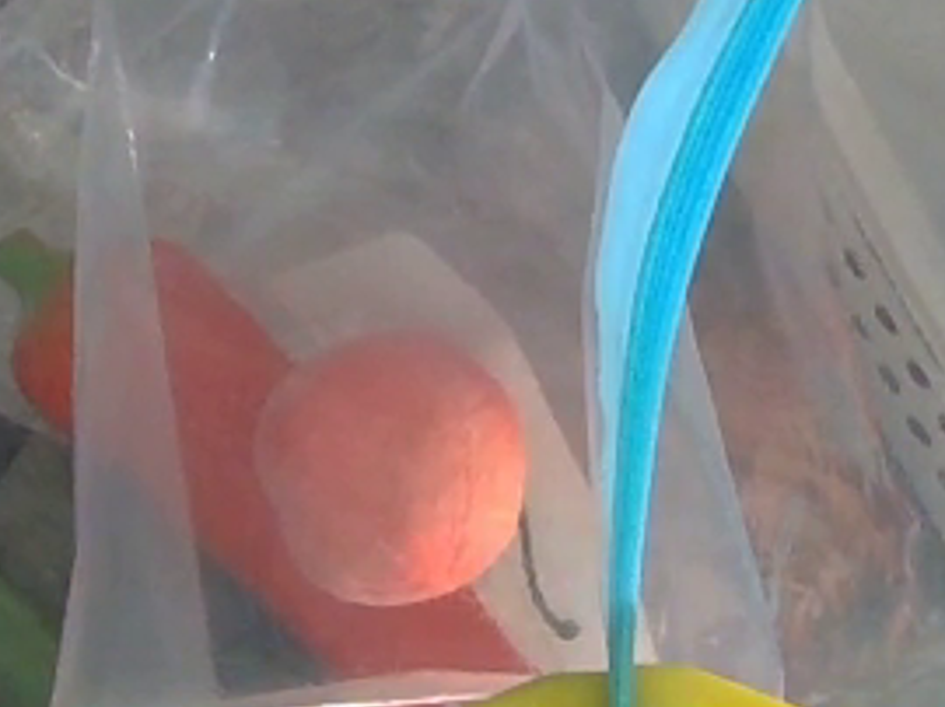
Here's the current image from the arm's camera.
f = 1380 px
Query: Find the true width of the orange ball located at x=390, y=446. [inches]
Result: 1.8 inches
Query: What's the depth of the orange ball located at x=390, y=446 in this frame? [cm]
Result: 24.3 centimetres
